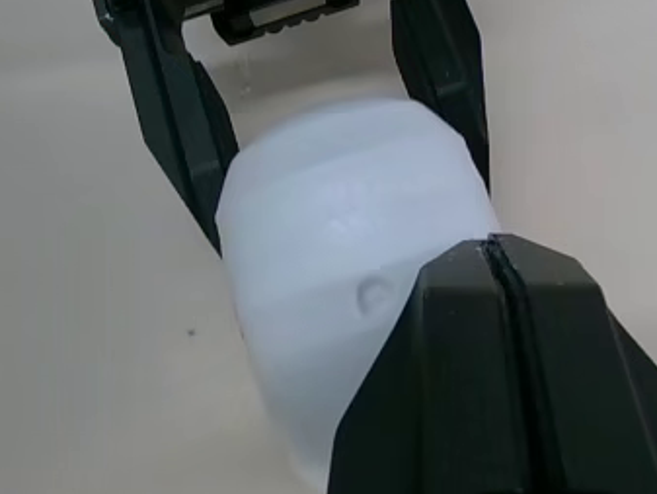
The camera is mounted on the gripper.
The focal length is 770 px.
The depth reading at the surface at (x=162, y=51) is 15.9 cm.
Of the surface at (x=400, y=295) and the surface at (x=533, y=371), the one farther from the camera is the surface at (x=400, y=295).
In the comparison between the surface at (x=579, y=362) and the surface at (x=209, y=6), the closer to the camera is the surface at (x=579, y=362).
